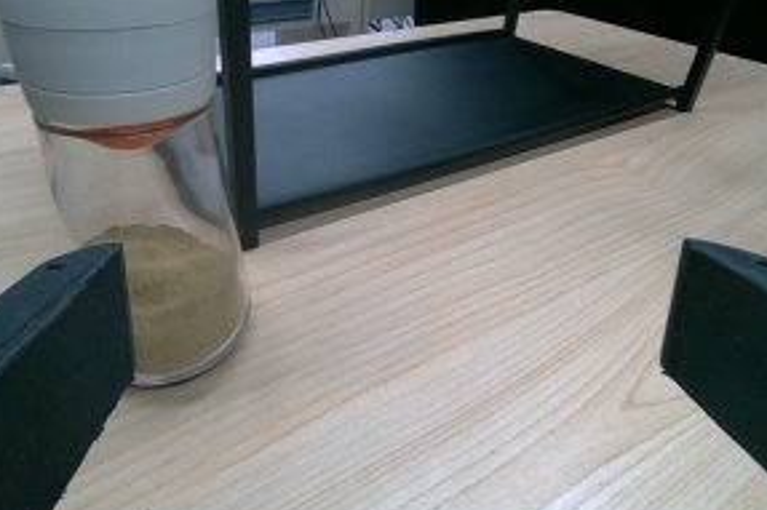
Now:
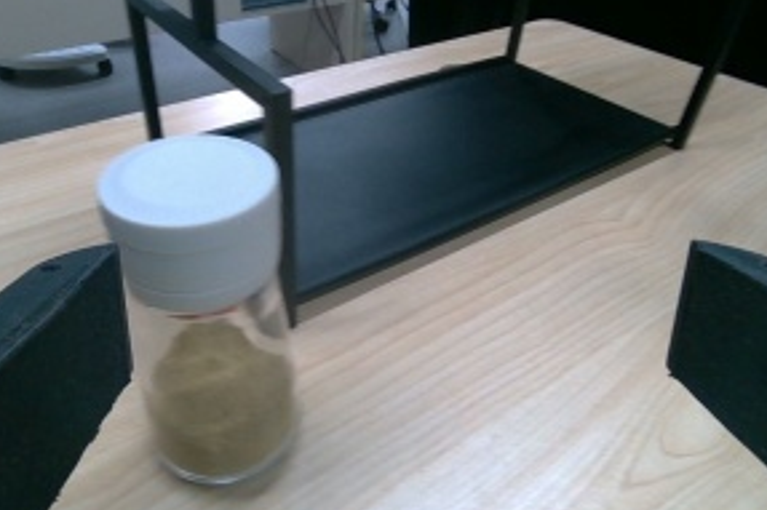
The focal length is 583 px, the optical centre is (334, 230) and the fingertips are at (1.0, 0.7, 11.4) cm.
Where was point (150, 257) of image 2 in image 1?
[45, 34]
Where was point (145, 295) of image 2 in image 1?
[41, 97]
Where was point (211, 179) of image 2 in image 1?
out of view
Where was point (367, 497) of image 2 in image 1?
[320, 408]
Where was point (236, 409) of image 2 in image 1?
[172, 298]
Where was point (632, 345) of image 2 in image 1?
[635, 275]
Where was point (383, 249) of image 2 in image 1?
[359, 177]
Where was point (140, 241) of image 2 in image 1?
[33, 15]
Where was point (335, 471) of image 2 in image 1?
[285, 380]
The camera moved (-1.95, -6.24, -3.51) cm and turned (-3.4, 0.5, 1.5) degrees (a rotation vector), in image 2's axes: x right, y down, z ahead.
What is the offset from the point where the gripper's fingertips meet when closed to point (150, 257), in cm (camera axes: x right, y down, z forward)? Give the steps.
Same point in image 1: (45, 34)
Lens distortion: small
With the camera's turn undone = (45, 34) rotated by (3.4, -0.5, -1.5) degrees = (27, 2)
Parallax in y = 2 − 257 = -255 px
Pixels from centre = 2 − 230 = -228 px
Depth = (focal length × move down − pixels from centre × move ahead) / parallax = (583 × (-6.24) − (-228) × (-3.51)) / (-255) = (-3637.92 − 800.28) / (-255) = -4438.2 / (-255) = 17.4 cm
Right of the camera = (x − centre x) × depth / focal length = (150 − 334) × 17.4 / 583 = -5.5 cm
Down from the camera = (y − centre y) × depth / focal length = (257 − 230) × 17.4 / 583 = 0.8 cm
Offset = (right, down, depth) − fingertips = (-5.5, 0.8, 17.4) − (1.0, 0.7, 11.4) = (-6.5, 0.1, 6.0) cm
Would closing now pinch that exact spot? no
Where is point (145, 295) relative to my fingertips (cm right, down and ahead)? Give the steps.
Same point in image 1: (41, 97)
Lens distortion: small
With the camera's turn undone = (41, 97) rotated by (3.4, -0.5, -1.5) degrees = (26, 67)
Parallax in y = 67 − 295 = -228 px
Pixels from centre = 67 − 230 = -163 px
Depth = (focal length × move down − pixels from centre × move ahead) / parallax = (583 × (-6.24) − (-163) × (-3.51)) / (-228) = (-3637.92 − 572.13) / (-228) = -4210.05 / (-228) = 18.5 cm
Right of the camera = (x − centre x) × depth / focal length = (145 − 334) × 18.5 / 583 = -6.0 cm
Down from the camera = (y − centre y) × depth / focal length = (295 − 230) × 18.5 / 583 = 2.1 cm
Offset = (right, down, depth) − fingertips = (-6.0, 2.1, 18.5) − (1.0, 0.7, 11.4) = (-7.0, 1.4, 7.1) cm
Would closing now pinch that exact spot? no
